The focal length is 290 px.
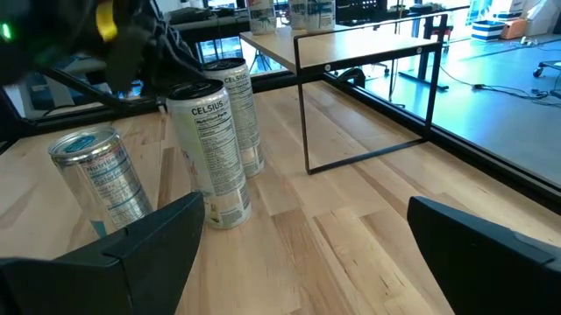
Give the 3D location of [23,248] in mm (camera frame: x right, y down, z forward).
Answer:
(-306, 104, 328)

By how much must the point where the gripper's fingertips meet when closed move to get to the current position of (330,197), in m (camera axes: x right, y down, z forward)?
(0.044, 0.029, 0.244)

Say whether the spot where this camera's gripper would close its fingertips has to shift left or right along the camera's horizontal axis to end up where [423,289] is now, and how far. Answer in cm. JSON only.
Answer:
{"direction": "right", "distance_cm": 10.5}

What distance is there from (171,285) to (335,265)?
21.4 centimetres

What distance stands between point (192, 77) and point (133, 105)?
0.48 meters

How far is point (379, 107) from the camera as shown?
0.55 meters

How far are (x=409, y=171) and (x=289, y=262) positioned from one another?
211mm

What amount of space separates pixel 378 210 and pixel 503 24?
4.79m

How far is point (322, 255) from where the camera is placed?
10.90 inches

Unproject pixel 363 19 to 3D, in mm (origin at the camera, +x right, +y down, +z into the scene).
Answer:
(634, -1138, 2310)

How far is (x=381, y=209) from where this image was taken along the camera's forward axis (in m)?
0.32

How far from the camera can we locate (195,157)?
0.27 meters

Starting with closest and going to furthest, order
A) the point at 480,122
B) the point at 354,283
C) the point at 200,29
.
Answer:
the point at 354,283
the point at 200,29
the point at 480,122

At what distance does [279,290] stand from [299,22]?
0.53m

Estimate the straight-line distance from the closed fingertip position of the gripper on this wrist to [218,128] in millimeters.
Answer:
169

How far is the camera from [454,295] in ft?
0.28

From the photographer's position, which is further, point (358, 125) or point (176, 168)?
point (358, 125)

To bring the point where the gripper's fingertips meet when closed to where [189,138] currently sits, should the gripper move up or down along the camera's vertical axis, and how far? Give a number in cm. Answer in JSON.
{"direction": "up", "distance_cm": 3.7}

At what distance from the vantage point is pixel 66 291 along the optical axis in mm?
43

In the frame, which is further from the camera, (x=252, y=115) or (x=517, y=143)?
(x=517, y=143)

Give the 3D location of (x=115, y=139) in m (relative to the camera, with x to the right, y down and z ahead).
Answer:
(-0.145, -0.016, 0.241)

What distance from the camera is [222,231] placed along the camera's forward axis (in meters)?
0.32

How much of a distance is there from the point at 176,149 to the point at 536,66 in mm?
4214

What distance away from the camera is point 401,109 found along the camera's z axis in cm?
51.1

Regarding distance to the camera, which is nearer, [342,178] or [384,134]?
[342,178]

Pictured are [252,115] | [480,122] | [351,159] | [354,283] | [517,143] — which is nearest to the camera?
[354,283]

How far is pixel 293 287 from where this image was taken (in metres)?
0.25
